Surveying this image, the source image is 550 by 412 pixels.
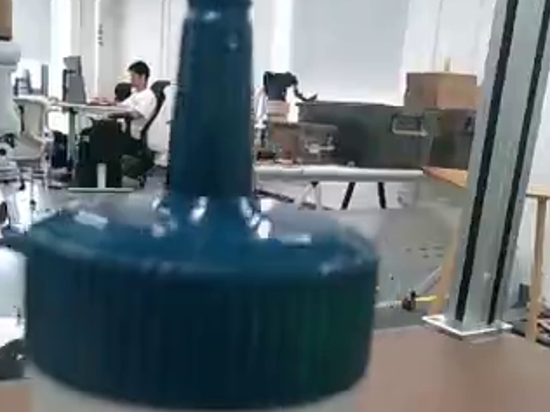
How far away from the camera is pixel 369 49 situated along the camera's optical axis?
203.54 inches

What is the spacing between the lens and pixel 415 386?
0.459 meters

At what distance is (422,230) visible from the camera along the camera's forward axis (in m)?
3.154

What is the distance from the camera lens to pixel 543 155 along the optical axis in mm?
3587

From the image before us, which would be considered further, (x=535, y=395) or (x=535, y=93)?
(x=535, y=93)

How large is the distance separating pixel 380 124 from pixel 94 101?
14.028ft

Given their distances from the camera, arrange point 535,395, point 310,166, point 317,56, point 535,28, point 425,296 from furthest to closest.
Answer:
1. point 317,56
2. point 425,296
3. point 310,166
4. point 535,28
5. point 535,395

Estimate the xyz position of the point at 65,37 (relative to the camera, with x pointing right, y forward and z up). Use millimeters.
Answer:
(-1881, 6191, 1500)

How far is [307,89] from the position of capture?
18.711ft

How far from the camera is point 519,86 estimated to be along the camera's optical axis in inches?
22.44

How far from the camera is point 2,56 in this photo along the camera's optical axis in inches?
71.24

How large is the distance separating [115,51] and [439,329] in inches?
259.17

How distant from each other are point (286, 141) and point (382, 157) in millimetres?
368

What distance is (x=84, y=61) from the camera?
634.7 cm

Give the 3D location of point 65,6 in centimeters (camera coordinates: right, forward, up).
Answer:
(-186.6, 617.0, 176.5)

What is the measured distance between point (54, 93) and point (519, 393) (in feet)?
20.358

